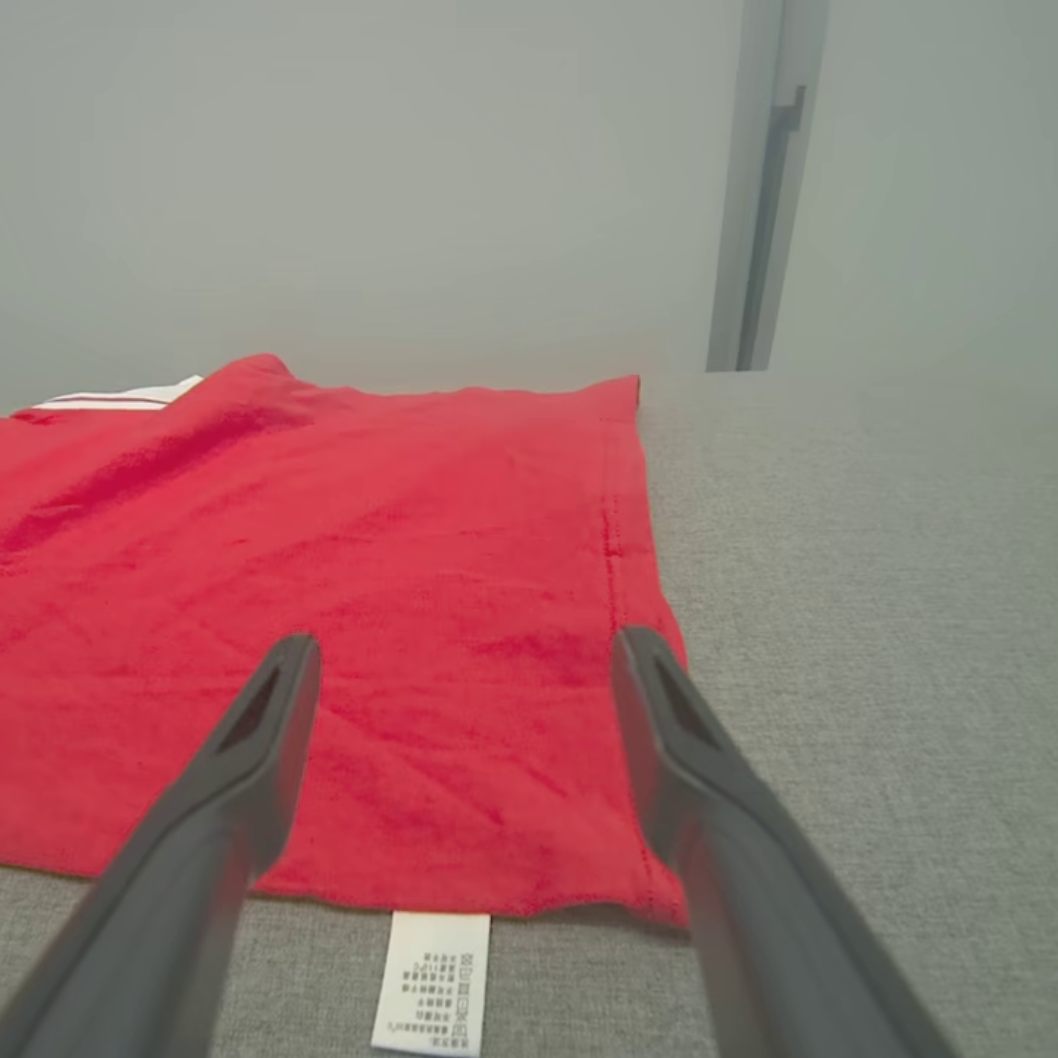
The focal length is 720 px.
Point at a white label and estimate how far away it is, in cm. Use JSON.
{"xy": [432, 994], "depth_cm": 16.5}
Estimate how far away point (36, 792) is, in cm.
21.1
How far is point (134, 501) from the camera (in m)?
0.342
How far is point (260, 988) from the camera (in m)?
0.167
